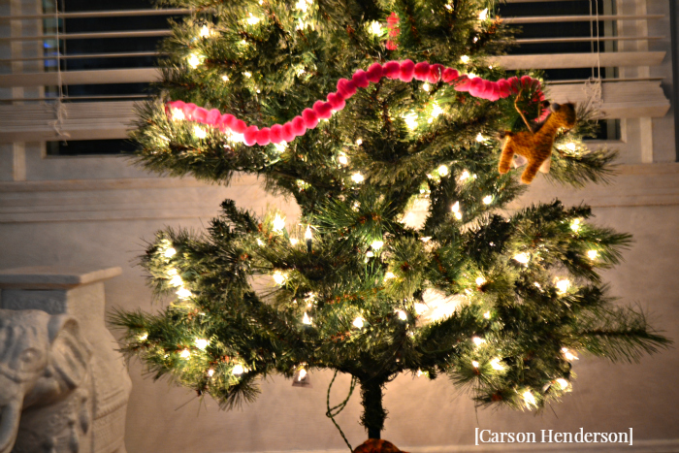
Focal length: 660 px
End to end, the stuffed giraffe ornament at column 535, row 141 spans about 12.9 cm.
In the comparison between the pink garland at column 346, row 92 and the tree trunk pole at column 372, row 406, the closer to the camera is the pink garland.
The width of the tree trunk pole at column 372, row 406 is 3.0 cm.
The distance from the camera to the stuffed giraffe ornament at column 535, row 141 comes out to 87.2 cm.
